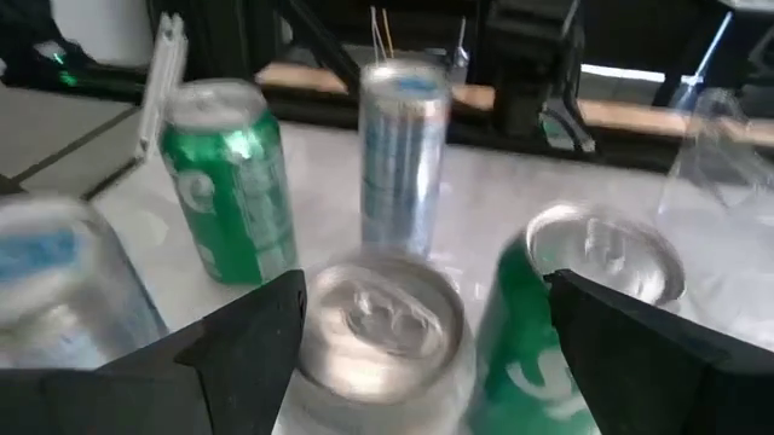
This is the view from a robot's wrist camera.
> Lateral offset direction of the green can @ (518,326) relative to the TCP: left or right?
Right
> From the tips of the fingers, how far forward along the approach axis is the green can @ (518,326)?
Approximately 1.8 centimetres
